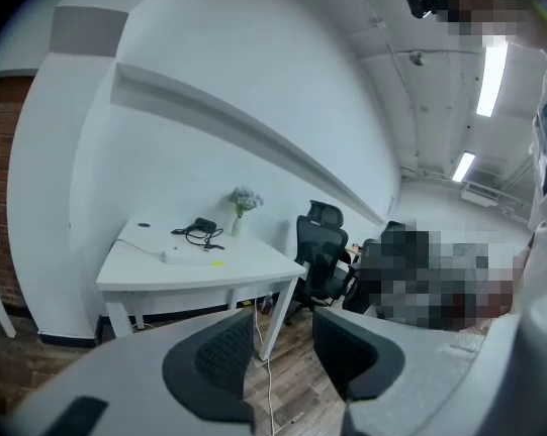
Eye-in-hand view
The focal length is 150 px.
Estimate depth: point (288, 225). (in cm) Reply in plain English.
From the lens, point (288, 225) is about 149.3 centimetres away.
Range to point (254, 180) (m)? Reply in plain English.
Relative to the camera, point (254, 180) sits at a depth of 1.155 metres.
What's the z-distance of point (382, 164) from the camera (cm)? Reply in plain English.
The distance between the lens and point (382, 164) is 243.9 centimetres.
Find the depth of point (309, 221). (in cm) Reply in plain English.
Point (309, 221) is at a depth of 127.7 centimetres.
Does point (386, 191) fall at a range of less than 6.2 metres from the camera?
yes
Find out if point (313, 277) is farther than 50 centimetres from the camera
yes
